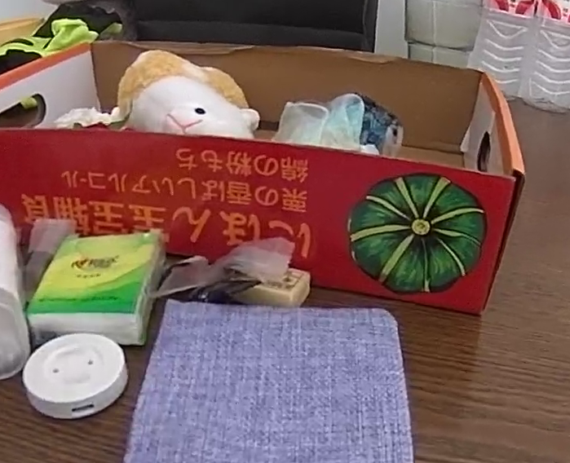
Operator: distance from camera to the lavender pouch near (277, 444)?
Robot: approx. 7.5 in
Operator: depth from camera for the spot at (184, 37)
Robot: approx. 25.5 in
Operator: Please determine how far apart the spot at (468, 355) and the spot at (367, 364) are.
Robot: approx. 2.0 in
Operator: Can you estimate how far the spot at (349, 198) is from the lavender pouch near (277, 444)?
Robot: approx. 4.4 in
Operator: i need the depth for the spot at (349, 198)
Robot: approx. 10.1 in
Operator: Find the distance between the spot at (468, 355) and the camera.
Robot: approx. 9.7 in
Operator: Is the spot at (320, 75) nearer to the camera than the spot at (324, 337), or the other way round?
Robot: the spot at (324, 337)
Operator: Would you say the spot at (559, 421) sits under 10 in away from the camera?
Robot: yes
